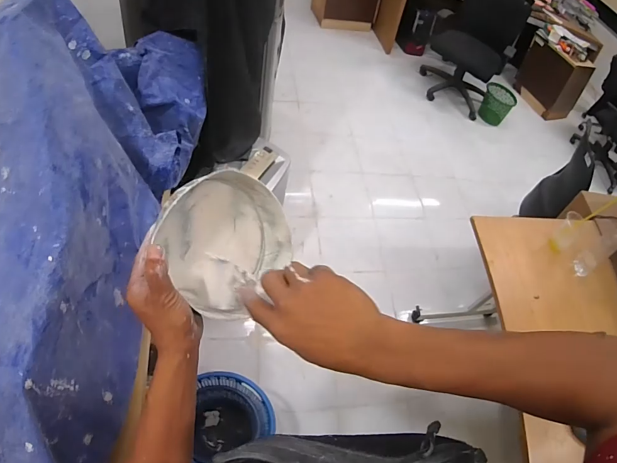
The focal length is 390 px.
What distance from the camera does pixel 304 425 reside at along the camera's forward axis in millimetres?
1341

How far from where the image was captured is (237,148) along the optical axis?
1283 mm

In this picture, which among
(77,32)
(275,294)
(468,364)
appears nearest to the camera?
(468,364)

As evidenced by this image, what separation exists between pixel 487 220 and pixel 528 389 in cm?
82.7

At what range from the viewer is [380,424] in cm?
140.9

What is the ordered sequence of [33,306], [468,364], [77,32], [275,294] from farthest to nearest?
[77,32] → [33,306] → [275,294] → [468,364]

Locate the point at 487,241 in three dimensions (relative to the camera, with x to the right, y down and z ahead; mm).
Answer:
(487, 31, 974)

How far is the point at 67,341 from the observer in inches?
17.79

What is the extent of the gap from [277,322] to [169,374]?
0.139 m

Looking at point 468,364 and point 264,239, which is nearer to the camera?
point 468,364

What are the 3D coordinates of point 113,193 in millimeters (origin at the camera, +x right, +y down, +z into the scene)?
(-353, -68, 640)

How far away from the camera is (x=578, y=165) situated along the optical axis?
1414 mm

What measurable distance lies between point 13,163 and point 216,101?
2.376ft

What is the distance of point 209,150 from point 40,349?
903mm

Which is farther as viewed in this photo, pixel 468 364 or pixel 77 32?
pixel 77 32

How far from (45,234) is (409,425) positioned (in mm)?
1474

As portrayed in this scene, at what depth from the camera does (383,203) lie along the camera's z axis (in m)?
1.992

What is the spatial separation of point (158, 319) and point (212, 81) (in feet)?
2.929

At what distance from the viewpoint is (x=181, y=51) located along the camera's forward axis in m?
1.018

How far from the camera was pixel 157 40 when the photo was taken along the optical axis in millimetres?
992

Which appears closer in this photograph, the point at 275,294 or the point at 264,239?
the point at 275,294

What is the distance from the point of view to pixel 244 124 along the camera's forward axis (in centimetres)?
126.0

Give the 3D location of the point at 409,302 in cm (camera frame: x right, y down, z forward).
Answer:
(44.5, 31.0, 165.2)
